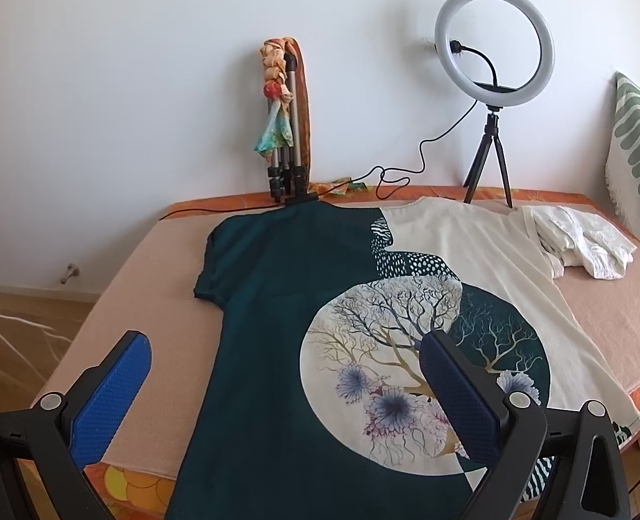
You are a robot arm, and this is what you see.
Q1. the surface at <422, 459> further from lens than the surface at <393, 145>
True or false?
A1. false

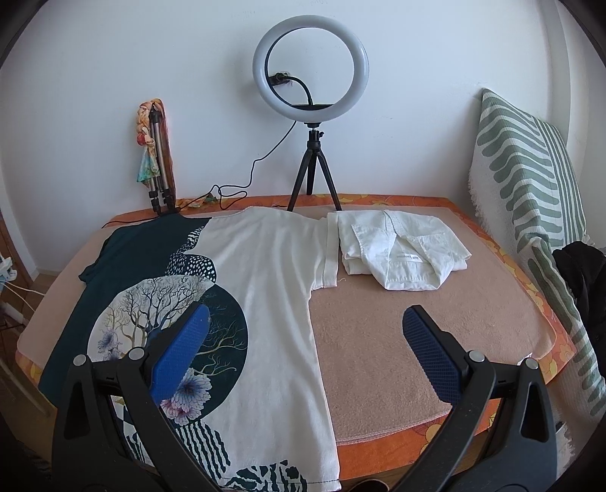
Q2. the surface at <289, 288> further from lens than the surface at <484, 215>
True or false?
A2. false

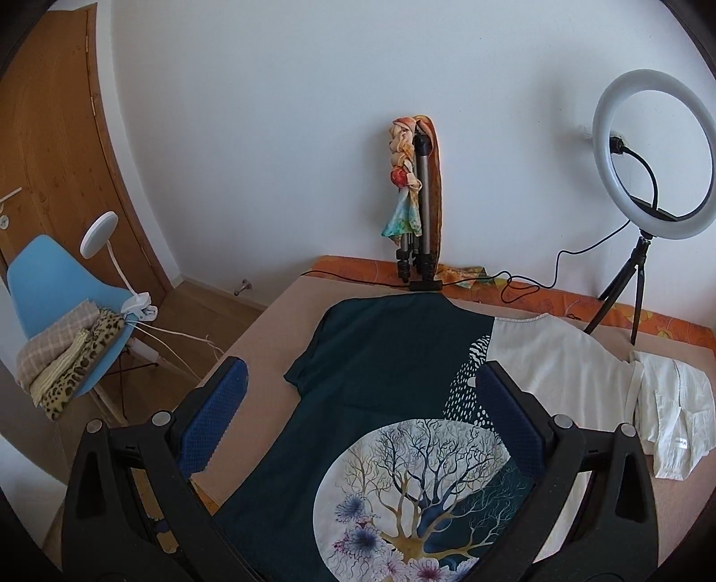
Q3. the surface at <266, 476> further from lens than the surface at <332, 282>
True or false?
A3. false

